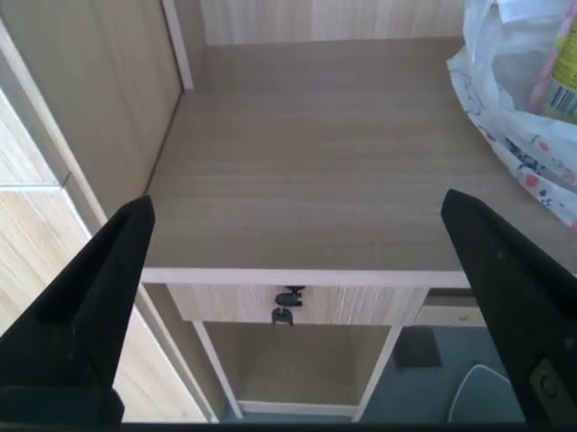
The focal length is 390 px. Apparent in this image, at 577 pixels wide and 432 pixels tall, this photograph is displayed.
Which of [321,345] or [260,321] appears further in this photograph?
[321,345]

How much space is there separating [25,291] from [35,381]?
1.444 ft

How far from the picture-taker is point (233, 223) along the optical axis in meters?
0.417

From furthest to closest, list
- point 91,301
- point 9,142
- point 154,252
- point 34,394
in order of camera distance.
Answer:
point 154,252 → point 9,142 → point 91,301 → point 34,394

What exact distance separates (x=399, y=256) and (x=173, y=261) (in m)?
0.222

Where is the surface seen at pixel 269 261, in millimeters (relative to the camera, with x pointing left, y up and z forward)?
(19, -45, 385)

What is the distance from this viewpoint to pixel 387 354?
0.615 m

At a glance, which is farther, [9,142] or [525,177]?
[525,177]

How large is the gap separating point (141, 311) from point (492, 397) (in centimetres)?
91.4

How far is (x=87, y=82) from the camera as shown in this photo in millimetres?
317

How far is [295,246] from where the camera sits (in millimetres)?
397

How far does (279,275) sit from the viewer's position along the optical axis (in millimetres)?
382

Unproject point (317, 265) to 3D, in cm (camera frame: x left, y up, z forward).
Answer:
(-2.8, -4.9, 38.3)

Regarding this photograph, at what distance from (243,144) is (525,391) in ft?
1.452

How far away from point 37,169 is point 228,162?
22.9 centimetres

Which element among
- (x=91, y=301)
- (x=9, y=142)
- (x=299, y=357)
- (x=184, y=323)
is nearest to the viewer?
(x=91, y=301)

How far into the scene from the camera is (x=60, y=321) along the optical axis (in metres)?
0.082

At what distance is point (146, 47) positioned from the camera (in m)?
0.442

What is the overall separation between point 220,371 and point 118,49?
539 mm

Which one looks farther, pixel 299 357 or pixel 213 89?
pixel 299 357

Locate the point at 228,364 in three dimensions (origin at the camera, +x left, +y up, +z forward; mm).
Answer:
(113, -281, 729)

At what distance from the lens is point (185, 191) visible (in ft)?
1.467

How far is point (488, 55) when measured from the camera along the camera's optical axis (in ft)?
1.560
